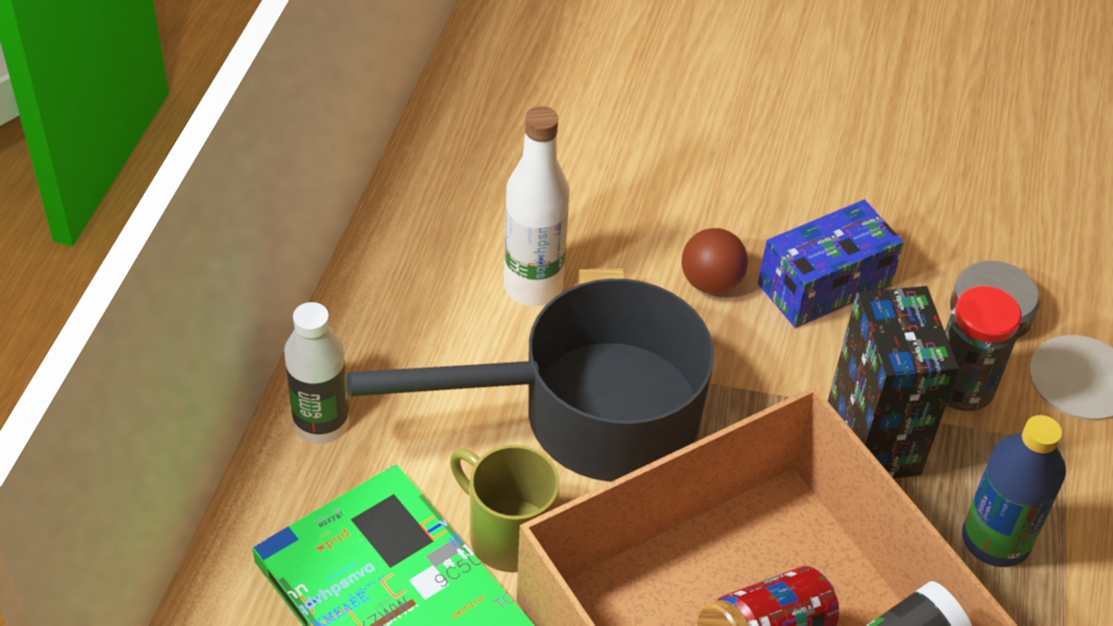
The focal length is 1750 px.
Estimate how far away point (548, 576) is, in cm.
142.0
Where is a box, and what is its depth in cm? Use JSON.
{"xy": [894, 376], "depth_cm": 150.4}
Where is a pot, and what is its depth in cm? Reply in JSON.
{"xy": [596, 372], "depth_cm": 169.1}
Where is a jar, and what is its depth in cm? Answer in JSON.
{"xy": [981, 344], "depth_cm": 160.6}
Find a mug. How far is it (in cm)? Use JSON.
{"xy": [506, 493], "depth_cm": 158.4}
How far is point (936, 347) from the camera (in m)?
1.52
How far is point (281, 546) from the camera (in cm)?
152.6
